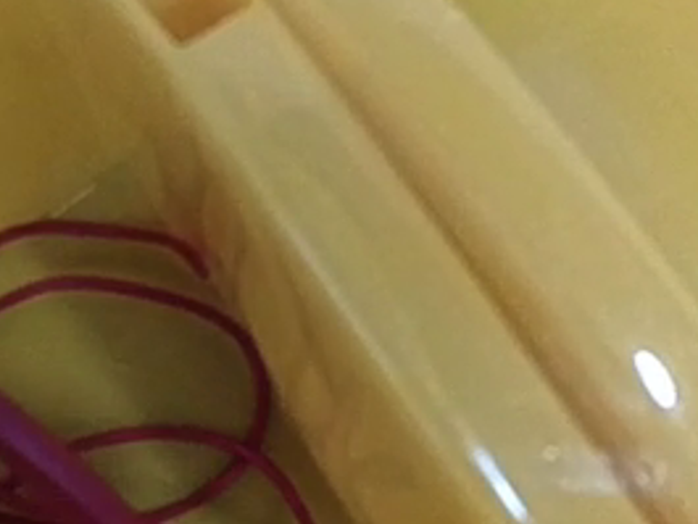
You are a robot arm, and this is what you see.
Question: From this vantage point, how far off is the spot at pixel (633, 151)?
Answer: Around 146 millimeters.

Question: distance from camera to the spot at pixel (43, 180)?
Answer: Around 124 millimeters.

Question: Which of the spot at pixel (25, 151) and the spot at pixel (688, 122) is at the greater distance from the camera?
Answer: The spot at pixel (688, 122).

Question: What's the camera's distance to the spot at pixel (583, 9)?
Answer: Around 153 millimeters.

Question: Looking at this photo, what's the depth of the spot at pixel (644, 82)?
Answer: Around 150 millimeters.

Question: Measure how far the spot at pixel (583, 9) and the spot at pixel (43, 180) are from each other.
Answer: Around 97 millimeters.

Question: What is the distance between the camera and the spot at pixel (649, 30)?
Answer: Around 153 millimeters.

